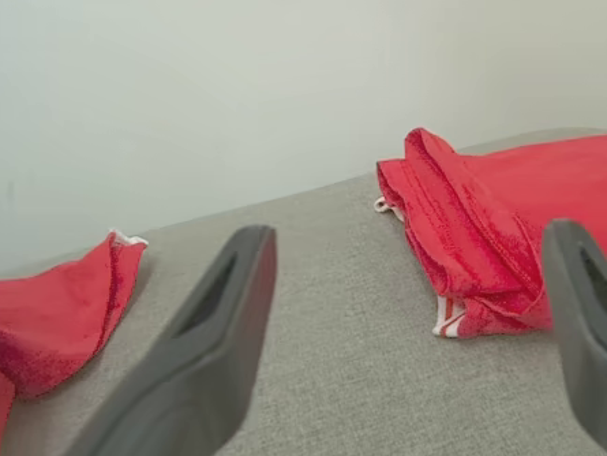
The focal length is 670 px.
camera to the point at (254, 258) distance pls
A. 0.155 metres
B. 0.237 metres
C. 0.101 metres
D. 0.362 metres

C

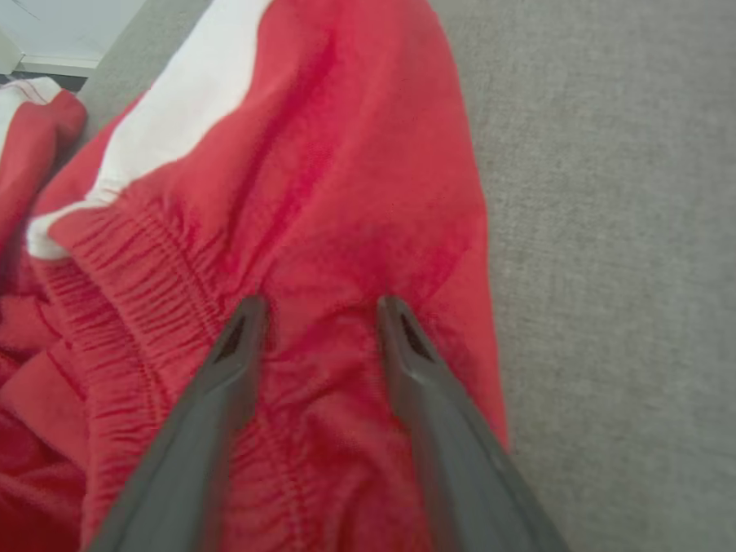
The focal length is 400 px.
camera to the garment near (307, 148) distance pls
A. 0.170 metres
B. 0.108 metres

B

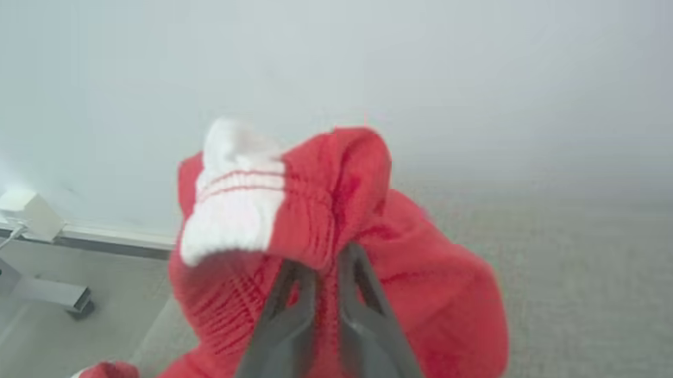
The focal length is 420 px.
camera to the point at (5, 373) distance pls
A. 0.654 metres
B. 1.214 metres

A

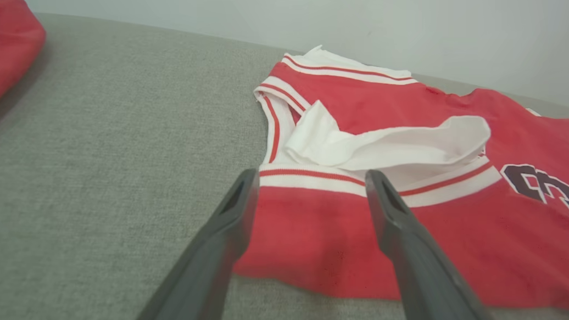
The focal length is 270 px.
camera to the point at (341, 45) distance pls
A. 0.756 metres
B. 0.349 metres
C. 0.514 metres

C

